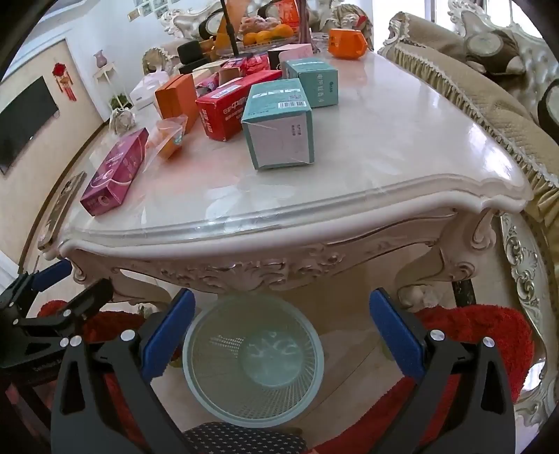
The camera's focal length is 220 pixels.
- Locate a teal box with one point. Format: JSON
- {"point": [280, 126]}
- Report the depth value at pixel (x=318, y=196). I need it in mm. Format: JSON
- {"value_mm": 145}
